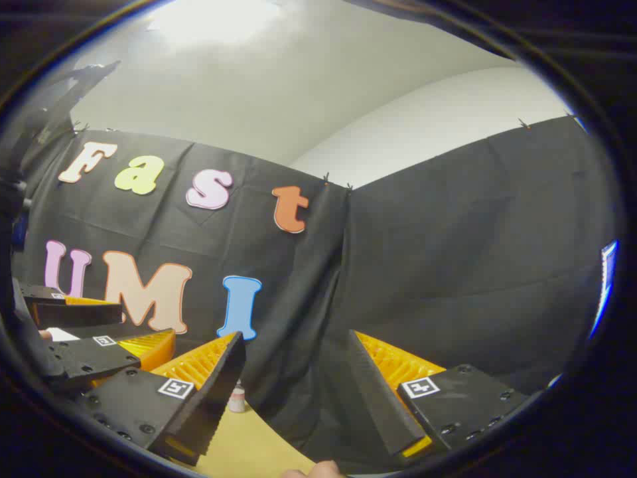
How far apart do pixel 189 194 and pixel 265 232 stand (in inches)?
15.92

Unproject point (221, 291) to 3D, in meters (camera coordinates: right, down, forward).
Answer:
(-0.380, 0.238, 0.759)

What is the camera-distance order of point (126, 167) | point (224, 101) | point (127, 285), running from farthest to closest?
point (224, 101)
point (126, 167)
point (127, 285)

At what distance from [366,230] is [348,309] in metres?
0.444

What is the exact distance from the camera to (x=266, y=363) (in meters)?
0.775

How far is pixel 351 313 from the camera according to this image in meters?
0.908

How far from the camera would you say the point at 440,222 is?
0.750 metres

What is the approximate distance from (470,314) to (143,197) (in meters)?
1.368

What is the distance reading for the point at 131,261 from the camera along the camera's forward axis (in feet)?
1.891

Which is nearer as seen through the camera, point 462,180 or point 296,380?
point 462,180

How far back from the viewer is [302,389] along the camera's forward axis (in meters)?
0.813

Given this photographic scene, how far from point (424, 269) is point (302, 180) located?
80.6 centimetres

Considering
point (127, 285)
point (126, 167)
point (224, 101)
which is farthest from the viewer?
point (224, 101)

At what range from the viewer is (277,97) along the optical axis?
5.310 ft

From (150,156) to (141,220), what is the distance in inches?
16.10

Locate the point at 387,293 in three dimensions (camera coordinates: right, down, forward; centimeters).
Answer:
(28.9, 24.8, 81.8)

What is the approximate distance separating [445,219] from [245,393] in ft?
3.937

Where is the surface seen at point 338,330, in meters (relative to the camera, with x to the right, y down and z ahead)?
(0.100, 0.488, 0.915)

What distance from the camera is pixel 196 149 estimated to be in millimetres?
893

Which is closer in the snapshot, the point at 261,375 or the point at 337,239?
the point at 261,375

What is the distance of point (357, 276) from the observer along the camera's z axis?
974 mm

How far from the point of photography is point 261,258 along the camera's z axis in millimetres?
887
